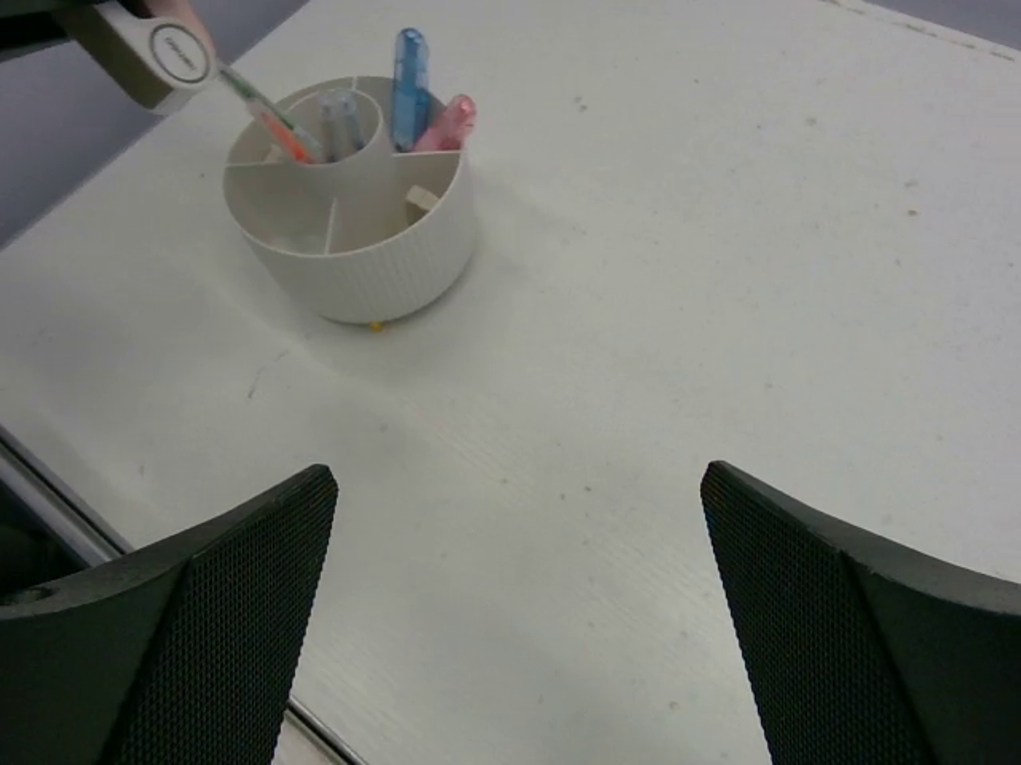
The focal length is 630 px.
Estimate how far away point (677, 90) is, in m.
0.515
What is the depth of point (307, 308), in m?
0.445
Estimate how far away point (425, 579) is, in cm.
35.8
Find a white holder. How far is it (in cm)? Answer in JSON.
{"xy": [327, 230], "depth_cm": 35.9}
